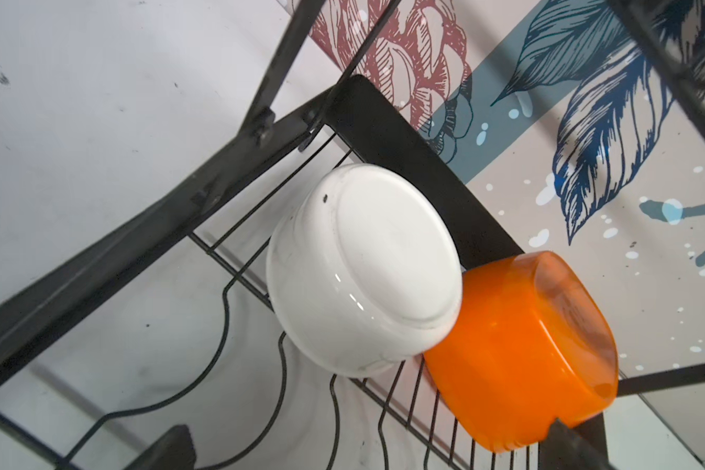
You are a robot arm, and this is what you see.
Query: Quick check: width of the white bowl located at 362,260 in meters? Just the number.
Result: 0.108
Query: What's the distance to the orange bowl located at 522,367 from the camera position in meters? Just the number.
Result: 0.197
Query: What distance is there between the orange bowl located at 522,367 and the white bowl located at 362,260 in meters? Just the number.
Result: 0.110
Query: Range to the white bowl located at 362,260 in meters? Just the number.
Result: 0.166
